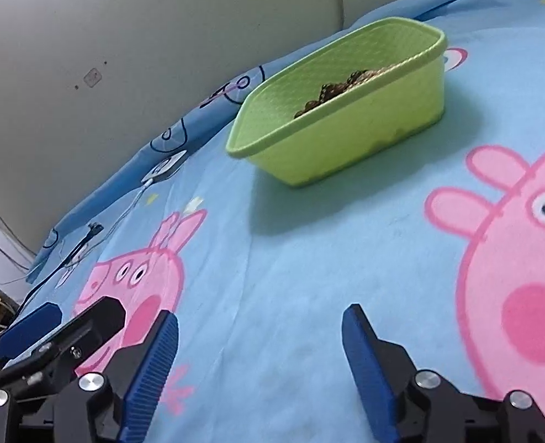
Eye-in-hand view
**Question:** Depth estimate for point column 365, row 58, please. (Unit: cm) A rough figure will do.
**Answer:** That's 31cm.

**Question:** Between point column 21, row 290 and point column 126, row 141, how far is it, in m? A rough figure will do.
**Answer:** approx 0.55m

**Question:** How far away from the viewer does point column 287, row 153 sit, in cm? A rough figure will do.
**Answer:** That's 22cm.

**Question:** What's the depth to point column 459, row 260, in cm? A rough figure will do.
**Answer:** About 13cm.

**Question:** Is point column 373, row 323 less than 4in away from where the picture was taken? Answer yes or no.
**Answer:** no

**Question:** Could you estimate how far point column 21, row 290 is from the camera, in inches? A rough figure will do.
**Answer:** 28in from the camera.

